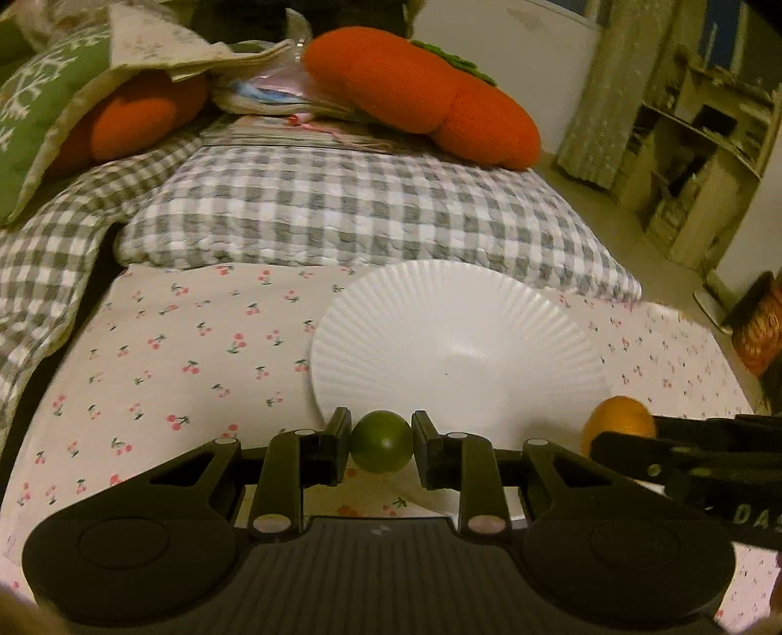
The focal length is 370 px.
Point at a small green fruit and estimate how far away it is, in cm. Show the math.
Pixel: (381, 441)
Endpoints: (381, 410), (381, 474)
Span in pixels = 474 − 410 = 64 px
True span ≈ 2.5 cm
Distance = focal length × true span ÷ span in pixels = 370 × 2.5 ÷ 64 = 14.5 cm
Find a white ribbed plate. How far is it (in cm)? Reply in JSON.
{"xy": [391, 313], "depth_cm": 26.9}
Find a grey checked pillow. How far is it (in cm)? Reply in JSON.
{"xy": [342, 205], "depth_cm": 32.1}
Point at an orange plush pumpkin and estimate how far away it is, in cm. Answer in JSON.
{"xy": [421, 93], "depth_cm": 33.8}
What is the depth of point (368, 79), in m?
0.335
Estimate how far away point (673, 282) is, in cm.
128.0
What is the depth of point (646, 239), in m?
1.548
